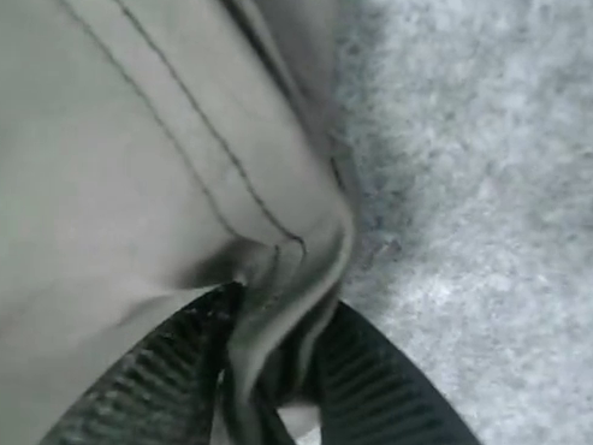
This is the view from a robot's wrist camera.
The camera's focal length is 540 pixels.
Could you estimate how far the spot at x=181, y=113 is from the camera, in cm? about 10.4 cm
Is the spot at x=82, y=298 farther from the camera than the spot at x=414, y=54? yes
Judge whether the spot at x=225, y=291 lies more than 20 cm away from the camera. no
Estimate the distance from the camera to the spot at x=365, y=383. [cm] about 9.7 cm
